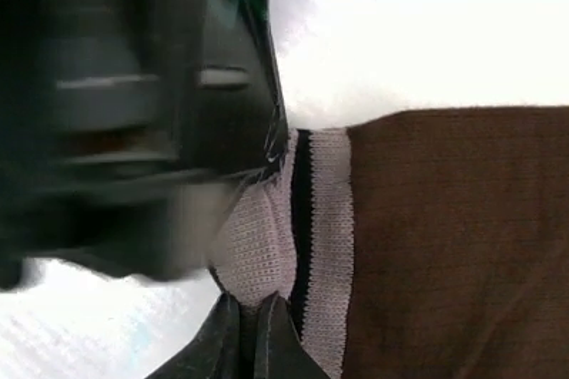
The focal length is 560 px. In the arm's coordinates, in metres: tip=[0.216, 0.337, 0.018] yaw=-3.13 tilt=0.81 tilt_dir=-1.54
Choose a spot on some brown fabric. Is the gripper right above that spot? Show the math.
Brown fabric: pixel (536, 245)
Spot straight below the gripper: (256, 303)
Error right in the image ≈ 0.078 m
Error up in the image ≈ 0.016 m
Image right, in the arm's axes = (cos(yaw), sin(yaw)) = (cos(-3.13), sin(-3.13)) = (-1.000, -0.012)
Image up, in the arm's axes = (-sin(yaw), cos(yaw)) = (0.012, -1.000)
Move = error right × image right + error up × image up = 0.078 × (-1.000, -0.012) + 0.016 × (0.012, -1.000) = (-0.078, -0.017) m
New position = tip + move = (0.216, 0.337) + (-0.078, -0.017) = (0.138, 0.320) m
Distance to move = √((-0.078)² + (-0.017)²) = 0.080 m
Lined up (within 0.02 m)? 0.080 ≥ 0.02, so no
